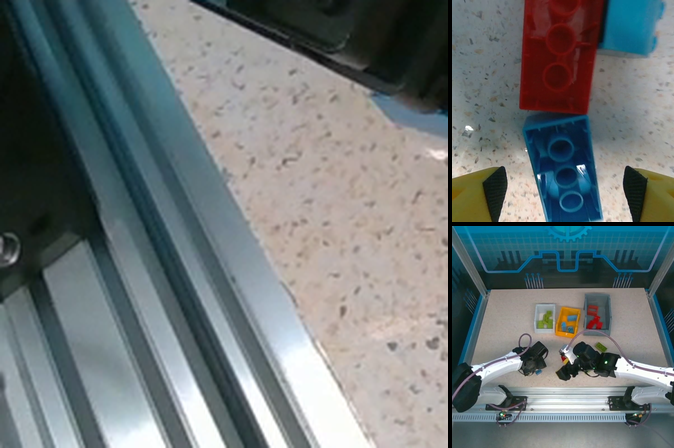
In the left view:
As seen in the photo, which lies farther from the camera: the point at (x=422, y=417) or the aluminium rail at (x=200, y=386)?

The aluminium rail at (x=200, y=386).

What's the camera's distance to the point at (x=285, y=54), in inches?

Approximately 12.3 inches.

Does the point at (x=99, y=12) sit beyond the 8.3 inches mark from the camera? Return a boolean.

True

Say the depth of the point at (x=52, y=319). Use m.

Approximately 0.332 metres.

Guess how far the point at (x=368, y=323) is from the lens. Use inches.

Approximately 10.5 inches.

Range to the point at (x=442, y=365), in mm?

Approximately 251 millimetres.

